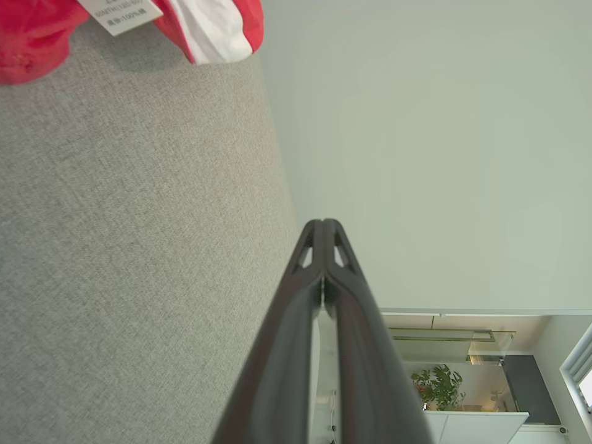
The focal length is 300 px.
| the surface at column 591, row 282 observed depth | 76.0 cm |
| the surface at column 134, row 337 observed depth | 16.8 cm |
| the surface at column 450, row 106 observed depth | 61.8 cm |
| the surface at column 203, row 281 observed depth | 22.0 cm |
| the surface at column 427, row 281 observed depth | 88.3 cm |
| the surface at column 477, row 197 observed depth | 71.0 cm |
